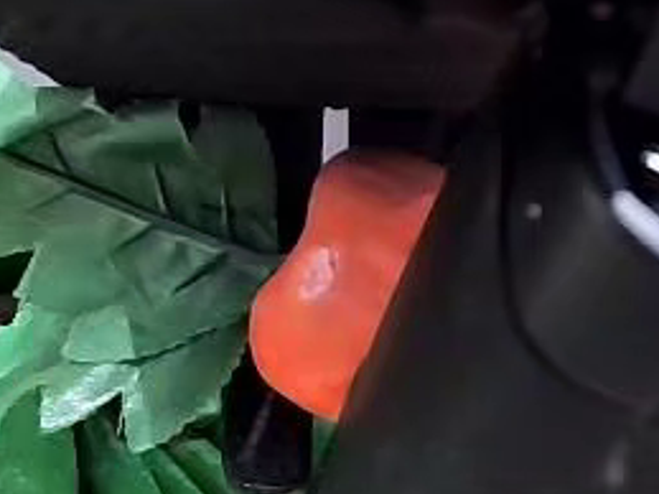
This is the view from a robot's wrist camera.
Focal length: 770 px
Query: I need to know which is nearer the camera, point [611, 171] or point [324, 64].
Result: Point [611, 171]
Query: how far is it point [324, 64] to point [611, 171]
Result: 3.0 cm
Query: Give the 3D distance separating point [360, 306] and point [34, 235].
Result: 5.9 cm
